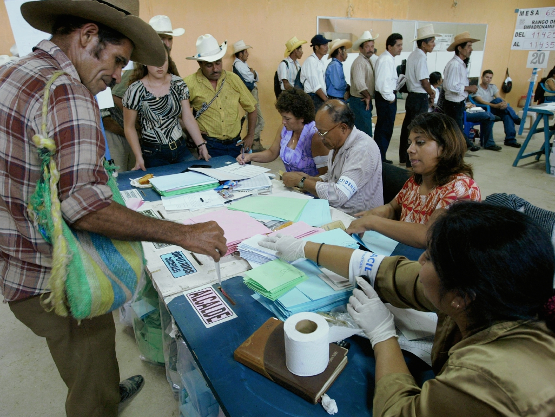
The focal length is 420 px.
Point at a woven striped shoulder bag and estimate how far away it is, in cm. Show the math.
Position in the image: (80, 252)
Opposite edges: (45, 86), (103, 312)
Apparent size = sqrt((103 - 45)^2 + (312 - 86)^2) = 233 px
Actual size: about 58.3 cm
Depth = focal length * actual size / apparent size = 420 * 58.3 / 233 = 105.1 cm
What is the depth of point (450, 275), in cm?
87.0
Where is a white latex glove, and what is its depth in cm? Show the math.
Position in the image: (371, 313)
Opposite edges: (356, 279), (385, 339)
Apparent size = sqrt((385 - 356)^2 + (339 - 279)^2) = 67 px
Actual size: about 17.6 cm
Depth = focal length * actual size / apparent size = 420 * 17.6 / 67 = 110.3 cm
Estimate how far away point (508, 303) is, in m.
0.814
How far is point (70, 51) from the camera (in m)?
1.153
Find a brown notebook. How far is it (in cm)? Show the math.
Position in the image: (275, 362)
Opposite edges: (242, 344), (333, 381)
Apparent size = sqrt((333 - 242)^2 + (381 - 344)^2) = 98 px
Actual size: about 23.5 cm
Depth = focal length * actual size / apparent size = 420 * 23.5 / 98 = 100.7 cm
